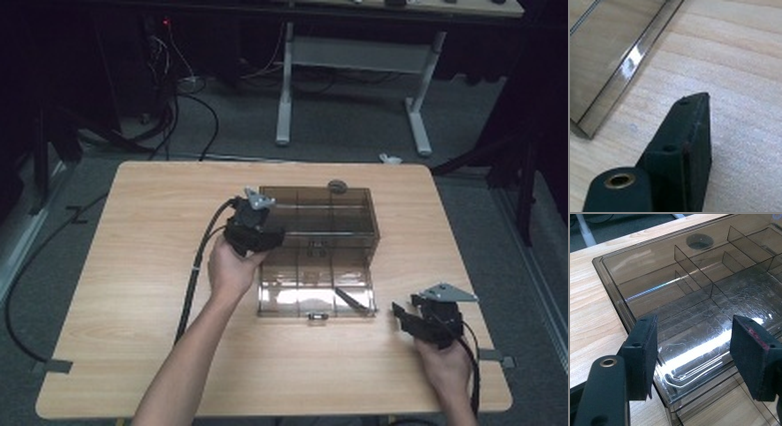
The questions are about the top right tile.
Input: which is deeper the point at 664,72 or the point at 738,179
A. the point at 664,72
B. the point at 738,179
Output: A
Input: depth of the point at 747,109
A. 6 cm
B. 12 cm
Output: B
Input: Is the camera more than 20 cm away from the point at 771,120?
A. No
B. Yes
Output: A
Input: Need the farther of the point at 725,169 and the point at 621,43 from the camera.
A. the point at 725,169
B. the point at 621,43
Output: B
